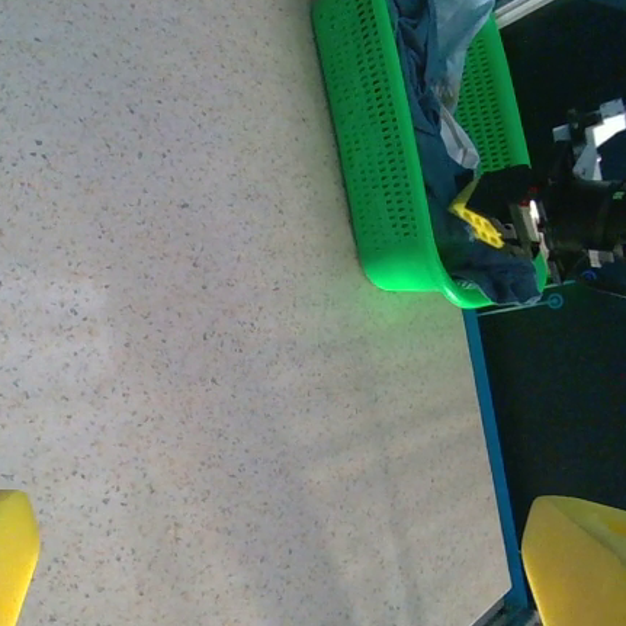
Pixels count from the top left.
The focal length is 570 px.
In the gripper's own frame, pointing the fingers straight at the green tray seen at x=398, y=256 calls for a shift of 10 cm to the right and 11 cm down.
